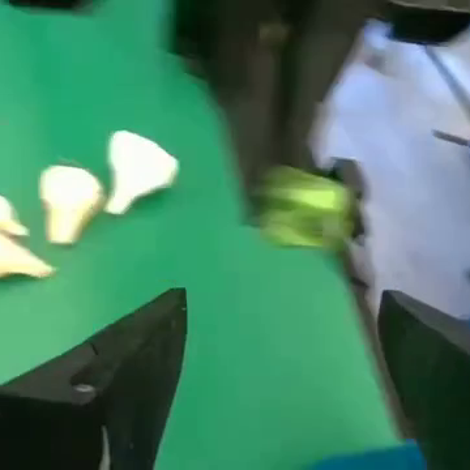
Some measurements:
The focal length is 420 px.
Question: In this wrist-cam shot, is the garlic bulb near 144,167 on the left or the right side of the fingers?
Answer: left

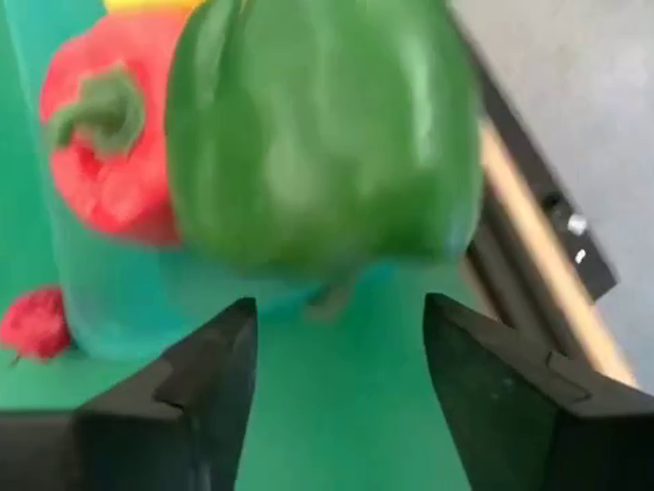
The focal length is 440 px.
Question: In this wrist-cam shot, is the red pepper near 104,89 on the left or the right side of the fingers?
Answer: left

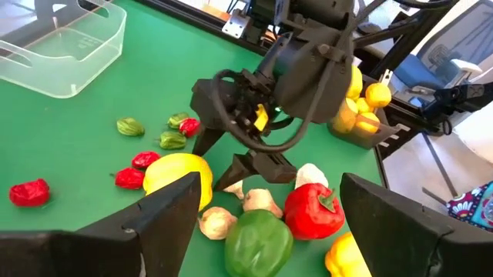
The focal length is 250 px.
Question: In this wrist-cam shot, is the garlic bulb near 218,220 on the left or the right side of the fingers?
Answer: left

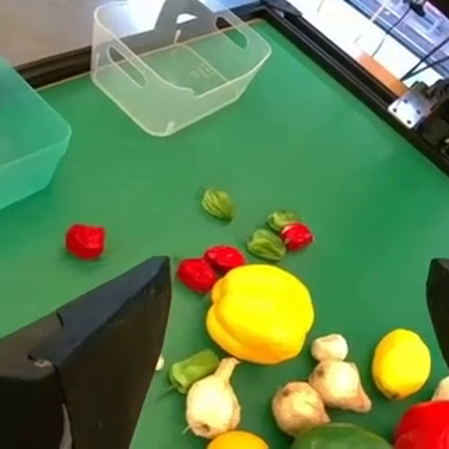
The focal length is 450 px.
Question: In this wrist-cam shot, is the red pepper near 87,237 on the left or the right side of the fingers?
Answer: left

